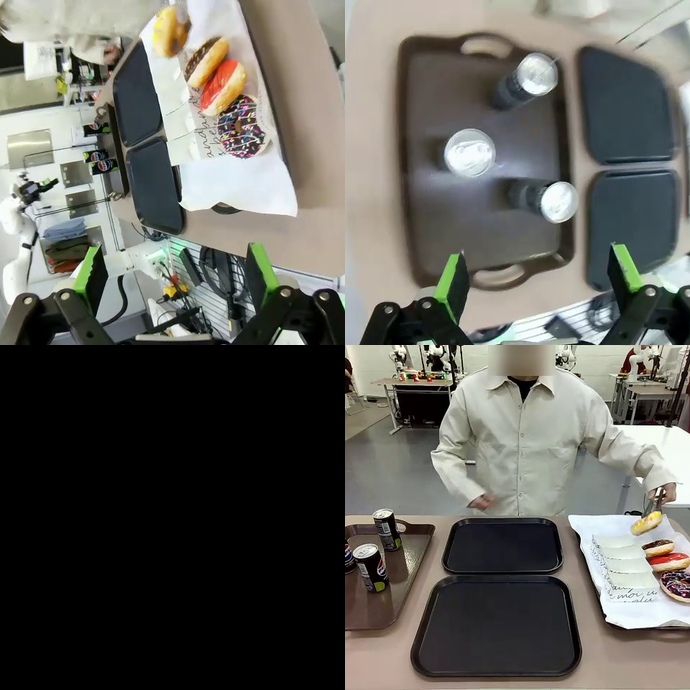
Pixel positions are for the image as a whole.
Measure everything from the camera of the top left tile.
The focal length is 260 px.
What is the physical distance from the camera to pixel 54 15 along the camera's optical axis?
1.877 feet

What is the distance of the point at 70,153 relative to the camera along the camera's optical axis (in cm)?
364.1

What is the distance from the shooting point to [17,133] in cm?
329.9

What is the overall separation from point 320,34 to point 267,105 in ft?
0.39

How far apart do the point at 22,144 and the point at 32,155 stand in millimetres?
230

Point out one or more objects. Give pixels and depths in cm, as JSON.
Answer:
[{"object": "white paper", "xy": [239, 179], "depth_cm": 40.9}]

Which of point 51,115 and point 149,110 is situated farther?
point 51,115

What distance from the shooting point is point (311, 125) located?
0.30 metres

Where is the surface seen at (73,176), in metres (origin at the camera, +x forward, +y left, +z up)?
(3.670, 1.463, -0.055)

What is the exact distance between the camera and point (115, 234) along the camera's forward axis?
400.1 cm

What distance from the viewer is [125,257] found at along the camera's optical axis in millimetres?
1080

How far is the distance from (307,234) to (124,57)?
750 mm

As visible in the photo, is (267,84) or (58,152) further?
(58,152)

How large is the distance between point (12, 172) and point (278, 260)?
12.465ft

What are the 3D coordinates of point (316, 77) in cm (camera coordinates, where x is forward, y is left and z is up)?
(27.2, -17.7, 11.8)

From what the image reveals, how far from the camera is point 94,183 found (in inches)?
150.21

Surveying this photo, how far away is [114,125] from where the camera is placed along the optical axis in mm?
976

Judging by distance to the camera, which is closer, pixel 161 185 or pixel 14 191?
pixel 161 185
